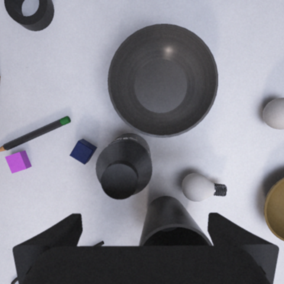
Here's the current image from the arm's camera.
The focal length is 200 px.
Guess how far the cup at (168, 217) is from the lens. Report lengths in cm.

21.2 centimeters.

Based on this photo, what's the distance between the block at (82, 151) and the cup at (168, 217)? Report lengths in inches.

5.2 inches.

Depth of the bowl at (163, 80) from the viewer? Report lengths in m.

0.265 meters.

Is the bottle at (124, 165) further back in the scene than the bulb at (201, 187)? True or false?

False.

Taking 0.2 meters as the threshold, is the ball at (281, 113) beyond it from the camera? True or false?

True.

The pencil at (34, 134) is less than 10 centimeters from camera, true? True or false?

False.

